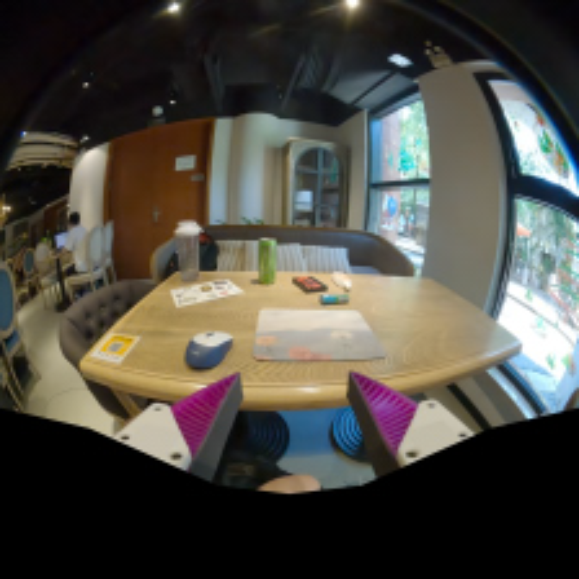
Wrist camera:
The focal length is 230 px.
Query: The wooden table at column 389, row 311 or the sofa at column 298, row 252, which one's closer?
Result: The wooden table
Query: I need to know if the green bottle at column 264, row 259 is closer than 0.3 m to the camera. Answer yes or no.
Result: No
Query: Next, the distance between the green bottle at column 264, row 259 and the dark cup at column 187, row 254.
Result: 0.279 m
